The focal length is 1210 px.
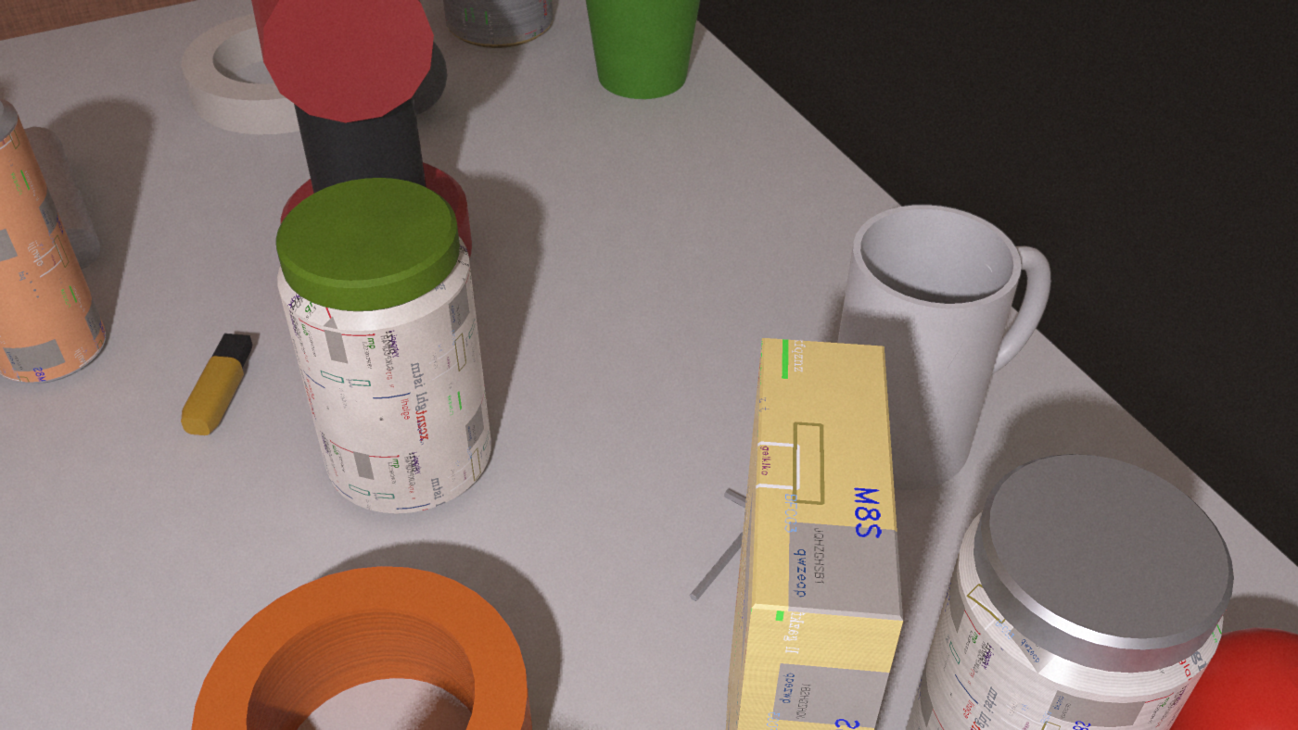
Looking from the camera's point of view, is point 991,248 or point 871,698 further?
point 991,248

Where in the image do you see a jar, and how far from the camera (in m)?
(1076,604), 0.322 m

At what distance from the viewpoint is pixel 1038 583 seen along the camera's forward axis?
1.073 feet

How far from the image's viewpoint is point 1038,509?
0.345 meters

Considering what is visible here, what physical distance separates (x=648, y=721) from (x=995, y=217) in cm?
195.3

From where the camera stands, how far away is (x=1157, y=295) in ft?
6.882

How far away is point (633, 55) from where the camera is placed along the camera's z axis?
75.0 cm

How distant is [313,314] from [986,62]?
246.2 centimetres

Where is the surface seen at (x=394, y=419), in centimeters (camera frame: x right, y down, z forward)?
(-10.1, 2.2, 48.2)

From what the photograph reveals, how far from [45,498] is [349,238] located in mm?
202

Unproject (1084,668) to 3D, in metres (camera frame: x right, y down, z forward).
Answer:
(0.117, 0.082, 0.326)

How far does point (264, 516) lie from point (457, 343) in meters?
0.128

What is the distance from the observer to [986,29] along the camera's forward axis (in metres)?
2.772

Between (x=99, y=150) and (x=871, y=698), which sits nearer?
(x=871, y=698)

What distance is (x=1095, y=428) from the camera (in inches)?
22.43

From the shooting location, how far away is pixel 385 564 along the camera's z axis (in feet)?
1.671

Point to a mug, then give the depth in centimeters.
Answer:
(938, 336), 47.7 centimeters

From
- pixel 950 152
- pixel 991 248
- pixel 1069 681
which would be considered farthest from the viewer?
pixel 950 152

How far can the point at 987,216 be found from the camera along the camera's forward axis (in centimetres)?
225.7
